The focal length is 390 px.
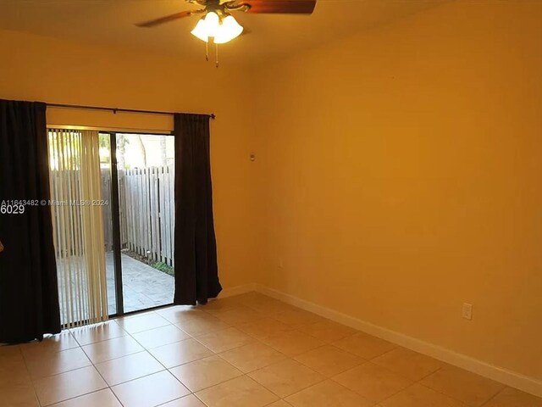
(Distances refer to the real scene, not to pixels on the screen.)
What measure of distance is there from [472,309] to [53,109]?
12.5ft

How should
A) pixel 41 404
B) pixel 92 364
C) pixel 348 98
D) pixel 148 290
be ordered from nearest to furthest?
1. pixel 41 404
2. pixel 92 364
3. pixel 348 98
4. pixel 148 290

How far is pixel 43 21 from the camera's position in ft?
10.3

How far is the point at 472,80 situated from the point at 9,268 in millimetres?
3895

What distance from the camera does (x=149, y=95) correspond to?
405 centimetres

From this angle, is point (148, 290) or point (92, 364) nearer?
point (92, 364)

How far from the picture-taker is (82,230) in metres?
3.74

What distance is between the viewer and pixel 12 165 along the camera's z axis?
329 centimetres

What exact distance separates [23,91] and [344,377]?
11.5 feet

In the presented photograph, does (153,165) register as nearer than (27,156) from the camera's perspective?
No

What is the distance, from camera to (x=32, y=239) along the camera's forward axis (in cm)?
337

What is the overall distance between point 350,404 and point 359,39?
2.91 metres

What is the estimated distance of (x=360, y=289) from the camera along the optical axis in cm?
364

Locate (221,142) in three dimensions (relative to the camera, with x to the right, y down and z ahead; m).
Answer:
(-0.57, -0.70, 4.57)

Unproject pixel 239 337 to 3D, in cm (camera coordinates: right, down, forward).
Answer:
(-28, 118, 350)

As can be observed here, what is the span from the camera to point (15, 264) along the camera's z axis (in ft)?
10.9

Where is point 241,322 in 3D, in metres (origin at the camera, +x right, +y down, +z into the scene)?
(-0.29, 1.16, 3.86)

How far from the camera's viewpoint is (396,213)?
328 centimetres

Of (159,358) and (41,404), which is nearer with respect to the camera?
(41,404)

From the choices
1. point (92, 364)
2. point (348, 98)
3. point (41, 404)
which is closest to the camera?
point (41, 404)

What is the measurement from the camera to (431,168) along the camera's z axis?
3.02 metres

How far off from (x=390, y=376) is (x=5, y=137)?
3.53 metres

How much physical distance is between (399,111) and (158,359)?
275 centimetres
